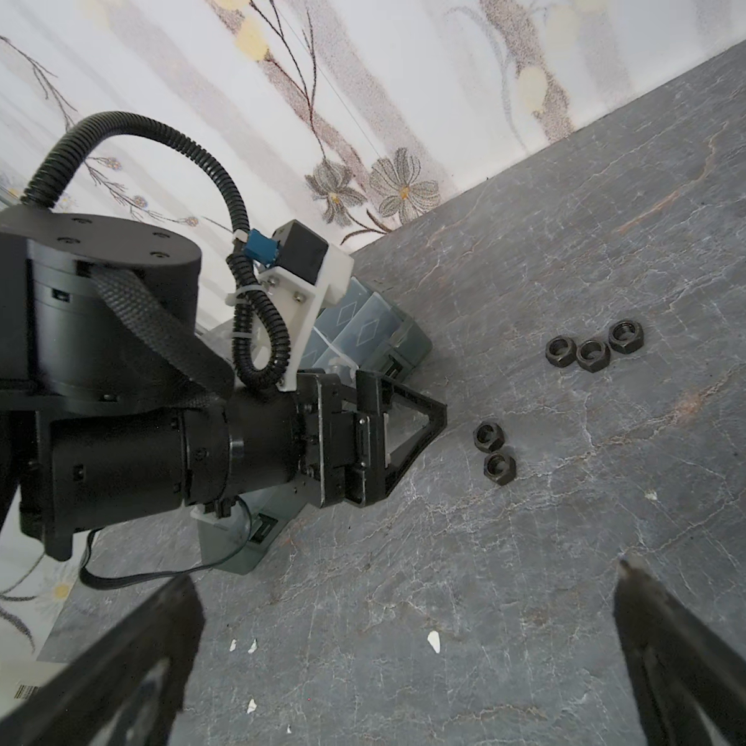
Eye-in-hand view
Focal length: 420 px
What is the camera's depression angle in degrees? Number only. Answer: 36
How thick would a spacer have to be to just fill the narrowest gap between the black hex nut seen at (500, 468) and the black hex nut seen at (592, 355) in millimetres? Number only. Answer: 81
